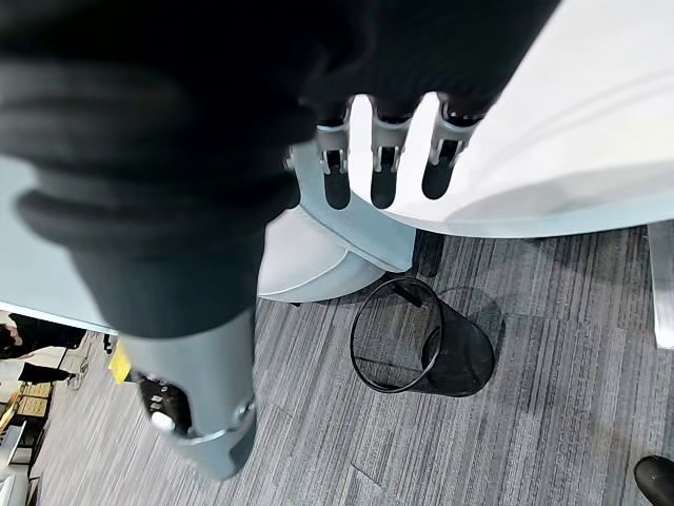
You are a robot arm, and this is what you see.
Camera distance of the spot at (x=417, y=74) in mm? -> 68 millimeters
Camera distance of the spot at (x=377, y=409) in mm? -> 842 millimeters
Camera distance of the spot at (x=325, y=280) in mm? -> 754 millimeters
